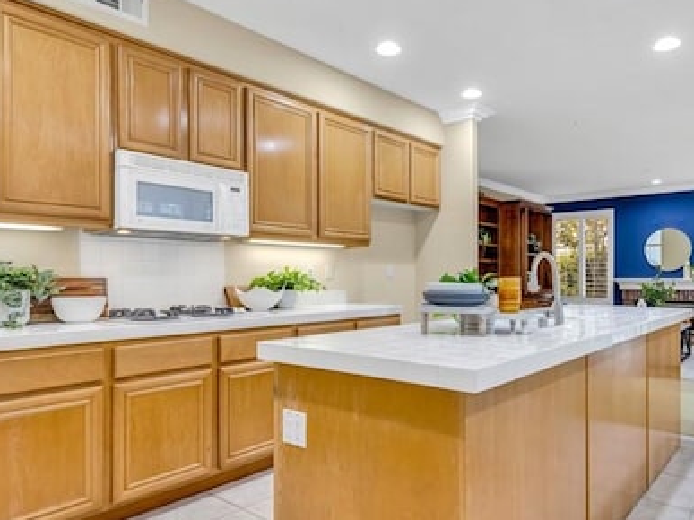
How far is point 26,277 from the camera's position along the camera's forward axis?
2.51 meters

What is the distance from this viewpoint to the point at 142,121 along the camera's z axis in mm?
2922

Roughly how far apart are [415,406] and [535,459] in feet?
1.54

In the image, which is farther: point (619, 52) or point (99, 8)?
point (619, 52)

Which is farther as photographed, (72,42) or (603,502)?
(72,42)

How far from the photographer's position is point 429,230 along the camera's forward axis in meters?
4.90

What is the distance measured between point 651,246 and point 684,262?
22.9 inches

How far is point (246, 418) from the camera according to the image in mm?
2969

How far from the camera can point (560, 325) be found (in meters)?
2.16

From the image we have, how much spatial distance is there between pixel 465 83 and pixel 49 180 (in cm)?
287

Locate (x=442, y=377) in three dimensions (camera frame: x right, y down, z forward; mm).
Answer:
(228, 279, 1238)

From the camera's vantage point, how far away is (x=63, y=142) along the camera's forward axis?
2658mm

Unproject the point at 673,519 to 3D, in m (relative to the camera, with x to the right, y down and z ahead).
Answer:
(1.49, 1.18, 2.24)

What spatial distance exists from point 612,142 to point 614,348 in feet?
14.3

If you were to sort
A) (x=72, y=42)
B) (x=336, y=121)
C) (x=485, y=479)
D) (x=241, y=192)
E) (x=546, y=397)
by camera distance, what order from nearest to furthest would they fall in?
1. (x=485, y=479)
2. (x=546, y=397)
3. (x=72, y=42)
4. (x=241, y=192)
5. (x=336, y=121)

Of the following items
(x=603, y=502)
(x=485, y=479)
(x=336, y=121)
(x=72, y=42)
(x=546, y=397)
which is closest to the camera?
(x=485, y=479)

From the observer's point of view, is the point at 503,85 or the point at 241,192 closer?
the point at 241,192

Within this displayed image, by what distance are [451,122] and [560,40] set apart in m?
1.61

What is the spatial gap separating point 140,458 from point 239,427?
53cm

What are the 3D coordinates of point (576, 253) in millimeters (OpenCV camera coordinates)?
(4321, -116, 9563)

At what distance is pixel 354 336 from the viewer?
6.40ft

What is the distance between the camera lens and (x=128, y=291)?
10.3 feet

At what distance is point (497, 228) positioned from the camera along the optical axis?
7651 millimetres
